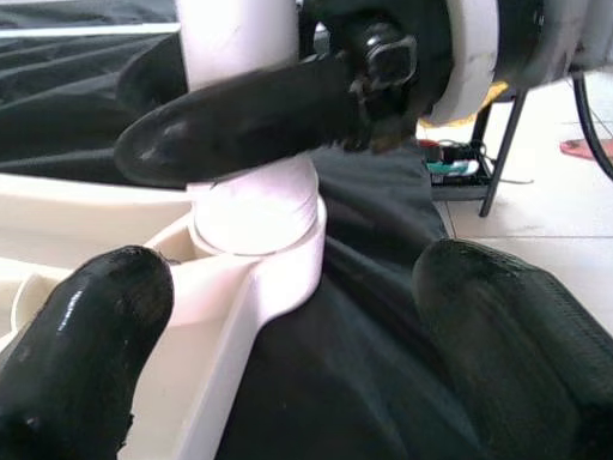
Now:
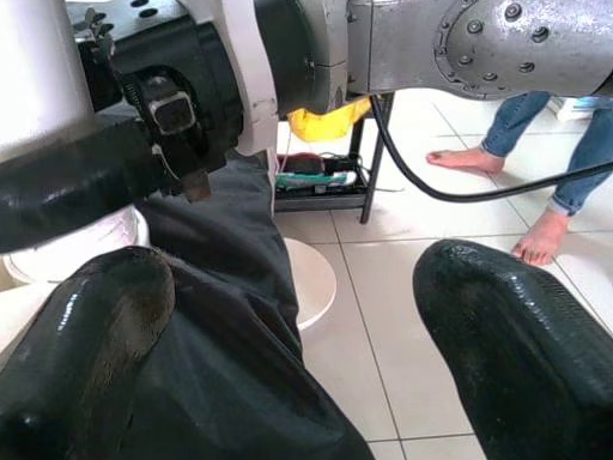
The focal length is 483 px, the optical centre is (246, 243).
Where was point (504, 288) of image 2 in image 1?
on the gripper
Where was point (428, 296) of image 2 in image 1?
on the gripper
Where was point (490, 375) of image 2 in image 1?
on the gripper
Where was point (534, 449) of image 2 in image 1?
on the gripper
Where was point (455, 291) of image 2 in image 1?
on the gripper
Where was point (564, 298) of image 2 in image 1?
on the gripper
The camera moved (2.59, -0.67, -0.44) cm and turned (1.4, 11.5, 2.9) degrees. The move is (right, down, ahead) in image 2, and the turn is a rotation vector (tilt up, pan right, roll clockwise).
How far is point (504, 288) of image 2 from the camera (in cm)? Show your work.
Match in image 1: it moves with the camera, so can't triangulate
Estimated depth ≈ 7.2 cm
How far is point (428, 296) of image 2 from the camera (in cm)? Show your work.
Match in image 1: it moves with the camera, so can't triangulate
Estimated depth ≈ 9.3 cm
